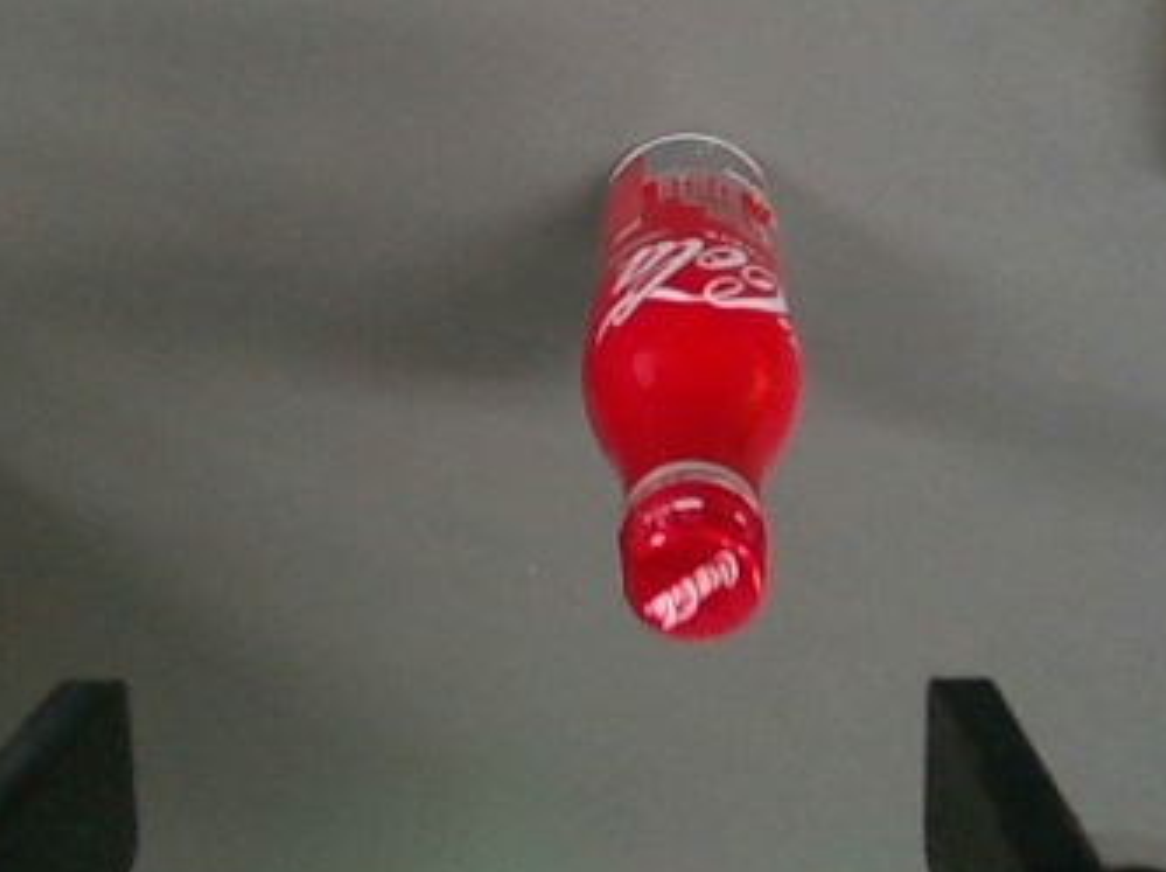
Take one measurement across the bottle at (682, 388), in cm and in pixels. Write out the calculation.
Real size ≈ 4.9 cm
Edges: (583, 388), (800, 388)
Apparent size = 800 - 583 = 217 px
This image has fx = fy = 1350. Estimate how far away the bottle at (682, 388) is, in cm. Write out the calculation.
Depth = focal length * real size / apparent size = 1350 * 4.9 / 217 = 30.5 cm
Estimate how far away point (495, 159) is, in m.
0.415
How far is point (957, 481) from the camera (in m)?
0.452
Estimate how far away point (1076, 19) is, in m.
0.390
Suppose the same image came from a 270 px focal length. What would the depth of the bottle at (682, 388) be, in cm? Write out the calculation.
Depth = focal length * real size / apparent size = 270 * 4.9 / 217 = 6.1 cm
